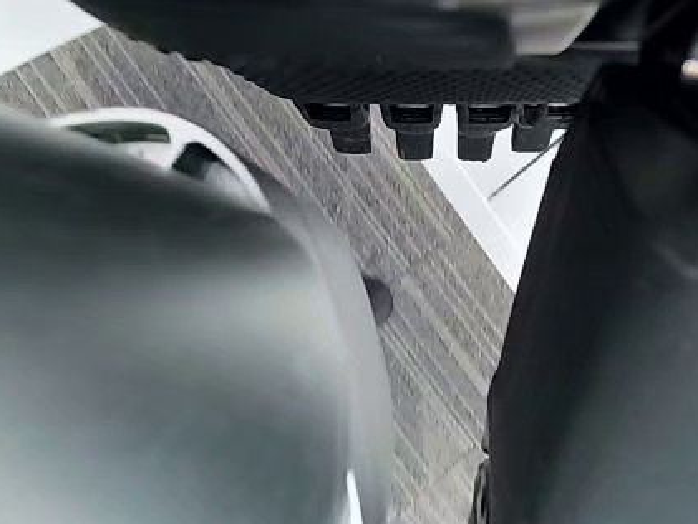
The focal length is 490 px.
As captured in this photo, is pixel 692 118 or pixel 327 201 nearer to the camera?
pixel 692 118

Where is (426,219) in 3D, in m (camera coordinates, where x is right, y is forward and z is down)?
(0.098, 0.618, -0.054)

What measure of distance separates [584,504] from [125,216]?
72 mm

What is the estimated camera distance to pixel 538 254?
0.188 feet

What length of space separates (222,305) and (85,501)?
0.135 feet

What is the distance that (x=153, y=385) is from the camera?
0.08 meters

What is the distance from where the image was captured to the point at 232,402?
104mm

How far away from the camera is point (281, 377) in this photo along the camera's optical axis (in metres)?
0.12

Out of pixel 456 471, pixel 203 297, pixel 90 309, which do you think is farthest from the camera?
pixel 456 471

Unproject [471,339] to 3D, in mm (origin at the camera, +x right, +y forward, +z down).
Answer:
(152, 604, 96)

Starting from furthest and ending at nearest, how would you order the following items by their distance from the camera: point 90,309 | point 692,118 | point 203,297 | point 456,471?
1. point 456,471
2. point 203,297
3. point 90,309
4. point 692,118

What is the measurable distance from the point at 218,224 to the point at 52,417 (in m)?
0.04

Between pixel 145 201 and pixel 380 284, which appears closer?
pixel 145 201

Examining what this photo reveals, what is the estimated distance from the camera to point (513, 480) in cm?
6.1

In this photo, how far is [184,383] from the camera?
0.297 ft

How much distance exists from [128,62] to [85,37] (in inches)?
2.00

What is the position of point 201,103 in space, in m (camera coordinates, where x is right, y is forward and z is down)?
(-0.173, 0.628, -0.191)

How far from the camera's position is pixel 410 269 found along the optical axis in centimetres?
61.0

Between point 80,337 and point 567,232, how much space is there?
0.06 metres

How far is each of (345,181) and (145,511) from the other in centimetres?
55.3

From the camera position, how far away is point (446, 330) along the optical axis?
604 millimetres

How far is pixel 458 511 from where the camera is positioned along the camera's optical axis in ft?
1.91

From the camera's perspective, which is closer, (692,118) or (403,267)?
(692,118)
